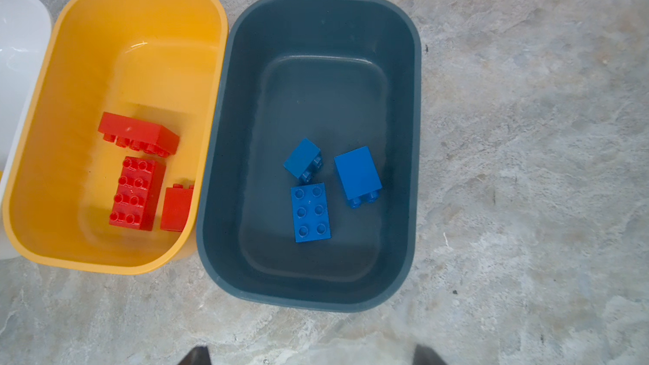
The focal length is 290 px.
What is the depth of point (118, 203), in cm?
27.1
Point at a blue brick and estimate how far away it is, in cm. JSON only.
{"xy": [303, 163], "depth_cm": 25.9}
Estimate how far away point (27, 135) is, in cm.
24.6
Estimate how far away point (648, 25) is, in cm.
29.9
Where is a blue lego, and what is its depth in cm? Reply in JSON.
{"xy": [311, 221], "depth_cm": 26.2}
